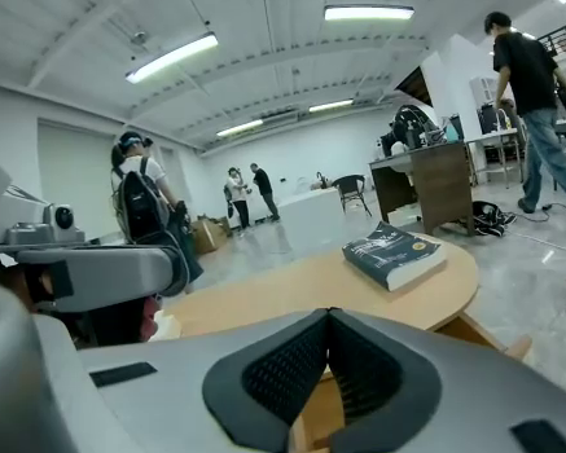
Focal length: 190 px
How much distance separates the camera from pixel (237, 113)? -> 4073 millimeters
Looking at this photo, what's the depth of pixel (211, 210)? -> 5071 millimeters
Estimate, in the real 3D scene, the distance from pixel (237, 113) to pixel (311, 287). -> 4623 millimeters
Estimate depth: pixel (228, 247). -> 3768 millimeters
